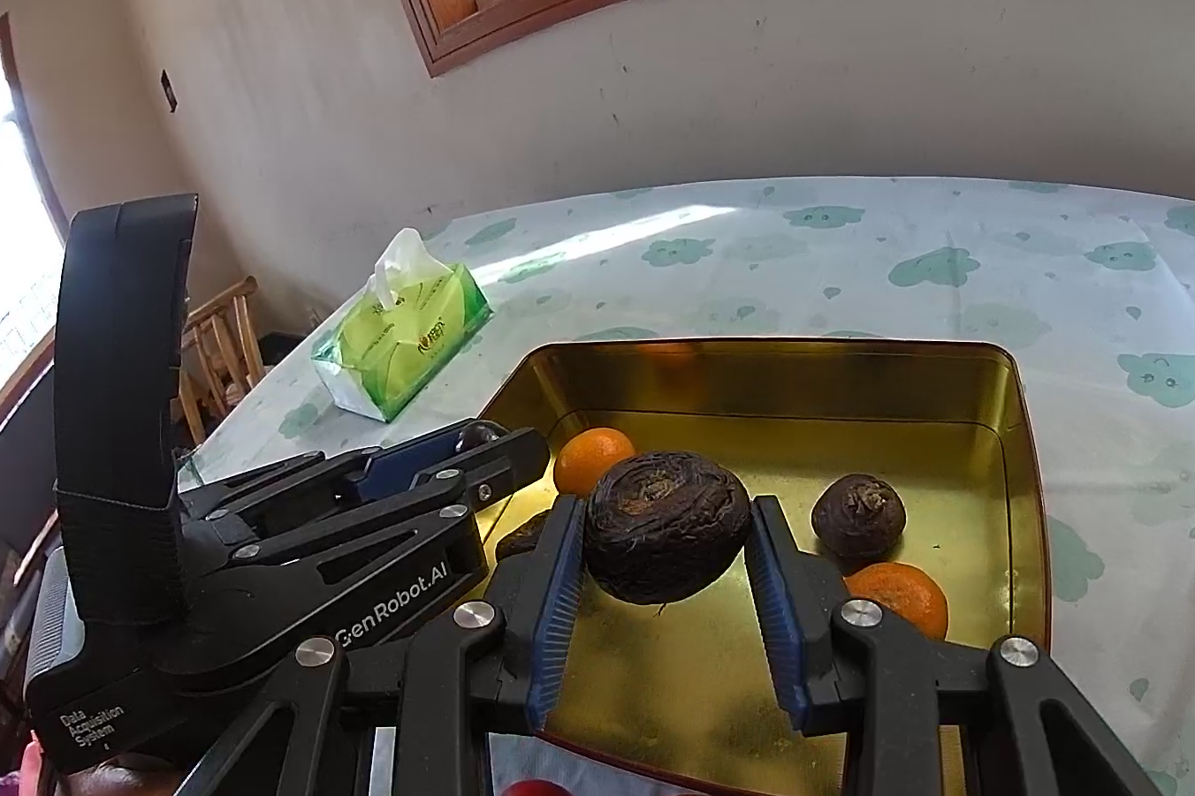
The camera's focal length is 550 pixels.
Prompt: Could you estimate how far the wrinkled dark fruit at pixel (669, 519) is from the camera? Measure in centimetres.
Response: It's roughly 10.6 centimetres from the lens.

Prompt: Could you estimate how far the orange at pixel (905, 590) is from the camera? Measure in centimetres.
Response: It's roughly 14.8 centimetres from the lens.

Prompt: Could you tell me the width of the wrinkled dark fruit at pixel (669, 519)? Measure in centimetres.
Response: The wrinkled dark fruit at pixel (669, 519): about 3.4 centimetres.

